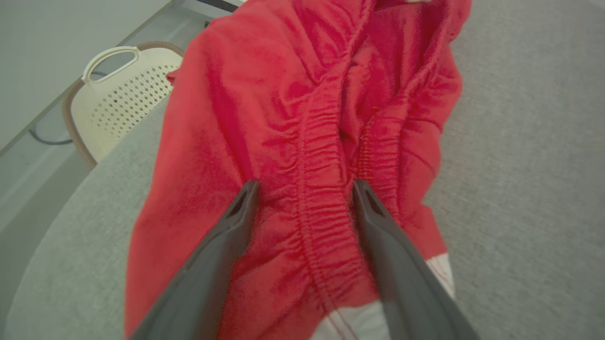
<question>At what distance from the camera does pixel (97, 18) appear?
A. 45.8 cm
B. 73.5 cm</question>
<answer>A</answer>
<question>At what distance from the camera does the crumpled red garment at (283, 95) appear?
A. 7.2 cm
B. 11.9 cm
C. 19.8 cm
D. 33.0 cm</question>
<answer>B</answer>
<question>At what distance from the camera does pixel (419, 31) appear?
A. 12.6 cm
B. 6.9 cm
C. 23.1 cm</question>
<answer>A</answer>
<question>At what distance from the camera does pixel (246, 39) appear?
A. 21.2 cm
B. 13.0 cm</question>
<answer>B</answer>
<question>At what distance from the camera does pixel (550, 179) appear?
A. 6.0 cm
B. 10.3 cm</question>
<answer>B</answer>
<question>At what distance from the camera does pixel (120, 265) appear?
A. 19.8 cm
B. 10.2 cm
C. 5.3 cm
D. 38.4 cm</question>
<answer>B</answer>
